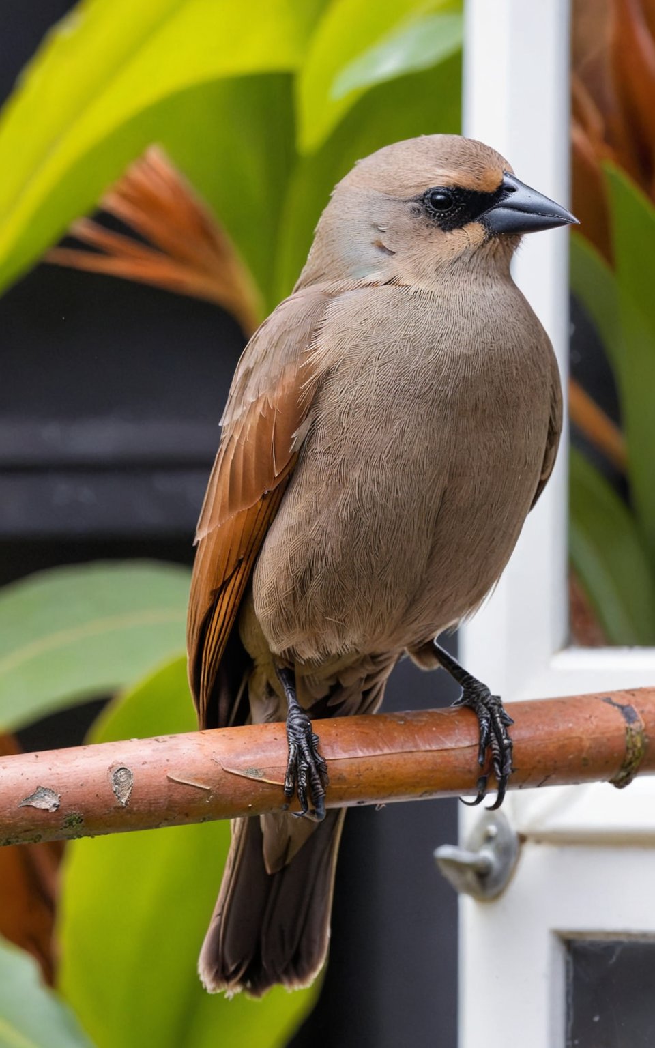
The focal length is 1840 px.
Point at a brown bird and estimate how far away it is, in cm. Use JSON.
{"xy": [365, 506], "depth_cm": 34.4}
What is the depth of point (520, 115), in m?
0.428
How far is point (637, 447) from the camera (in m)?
0.472
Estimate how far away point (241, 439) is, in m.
0.365
